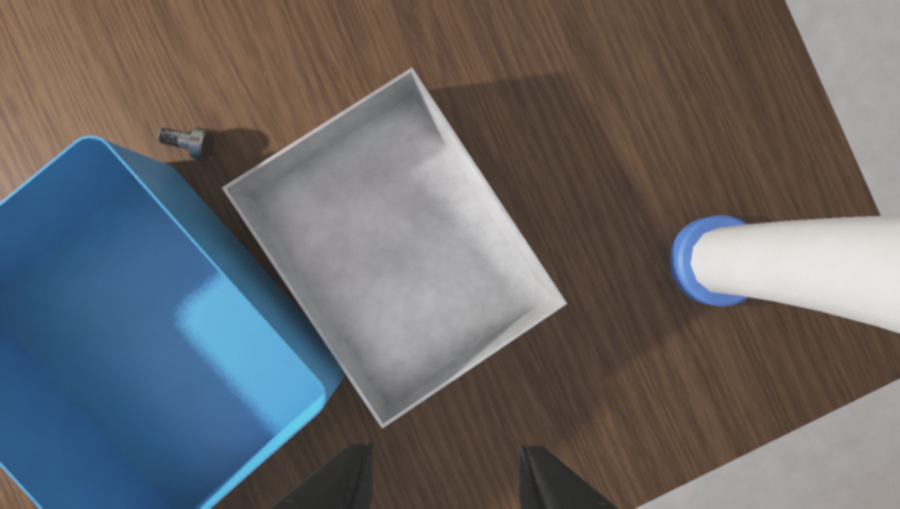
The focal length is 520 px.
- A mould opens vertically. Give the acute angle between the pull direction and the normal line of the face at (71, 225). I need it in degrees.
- around 89 degrees
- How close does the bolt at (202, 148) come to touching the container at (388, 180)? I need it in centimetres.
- around 4.9 cm
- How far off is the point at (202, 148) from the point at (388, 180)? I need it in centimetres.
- around 17.4 cm
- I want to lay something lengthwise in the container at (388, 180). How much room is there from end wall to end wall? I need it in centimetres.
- around 24.2 cm
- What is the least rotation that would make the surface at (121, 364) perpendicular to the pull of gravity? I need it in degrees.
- around 0 degrees
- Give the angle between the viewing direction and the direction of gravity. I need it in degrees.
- around 3 degrees
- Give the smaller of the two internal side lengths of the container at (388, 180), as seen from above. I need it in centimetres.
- around 18.8 cm
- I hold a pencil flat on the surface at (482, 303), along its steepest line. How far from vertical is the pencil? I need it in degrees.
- around 90 degrees
